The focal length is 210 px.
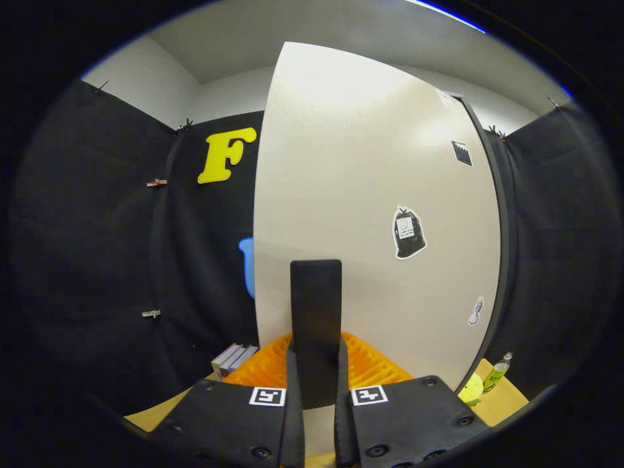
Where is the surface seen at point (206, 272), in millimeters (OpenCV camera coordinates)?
(-464, 186, 840)

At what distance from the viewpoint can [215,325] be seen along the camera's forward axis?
0.841m

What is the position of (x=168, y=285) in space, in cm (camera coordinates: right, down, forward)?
(-70.2, 27.5, 84.2)

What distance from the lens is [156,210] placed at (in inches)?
33.18

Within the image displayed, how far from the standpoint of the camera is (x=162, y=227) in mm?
836

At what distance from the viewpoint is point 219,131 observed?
87.2 centimetres

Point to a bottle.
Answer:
(498,372)

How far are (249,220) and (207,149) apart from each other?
1.592 feet

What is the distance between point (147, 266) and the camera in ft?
2.547

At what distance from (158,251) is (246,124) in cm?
80.1

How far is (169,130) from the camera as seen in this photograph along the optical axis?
84.6cm

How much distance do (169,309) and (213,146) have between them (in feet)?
3.045

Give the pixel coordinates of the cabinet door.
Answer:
(366, 181)

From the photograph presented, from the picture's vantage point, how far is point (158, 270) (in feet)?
2.685

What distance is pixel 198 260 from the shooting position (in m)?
0.844

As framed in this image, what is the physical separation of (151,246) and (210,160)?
550mm
